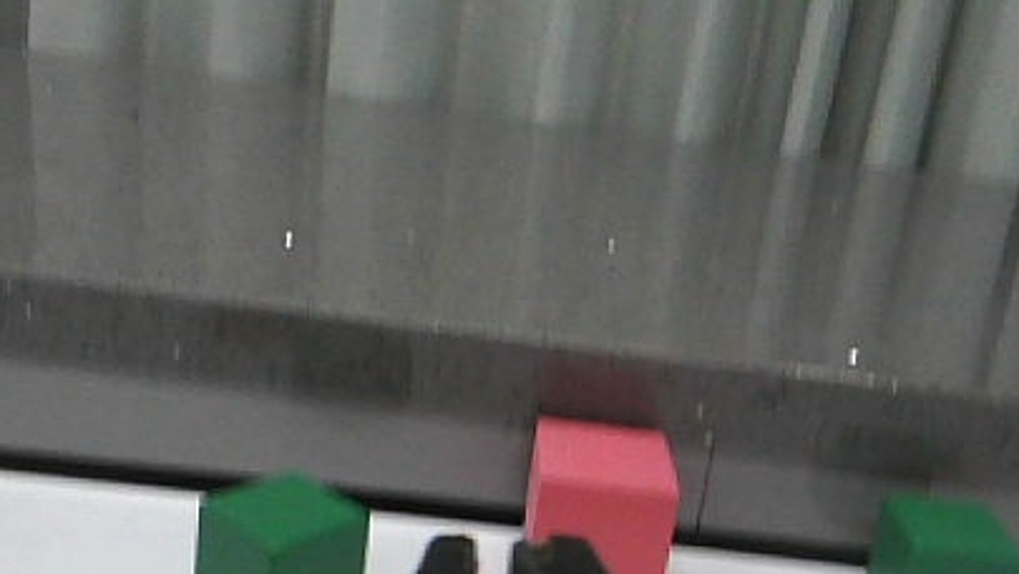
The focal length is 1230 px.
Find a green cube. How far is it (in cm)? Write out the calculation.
Location: (278, 540)
Opposite edges: (198, 561), (361, 573)
Apparent size = √((361 - 198)² + (573 - 561)²) = 163 px
Real size ≈ 6.3 cm
Distance = focal length · real size / apparent size = 1230 · 6.3 / 163 = 47.5 cm
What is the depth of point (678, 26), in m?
1.163
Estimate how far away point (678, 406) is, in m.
0.575
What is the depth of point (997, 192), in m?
1.127
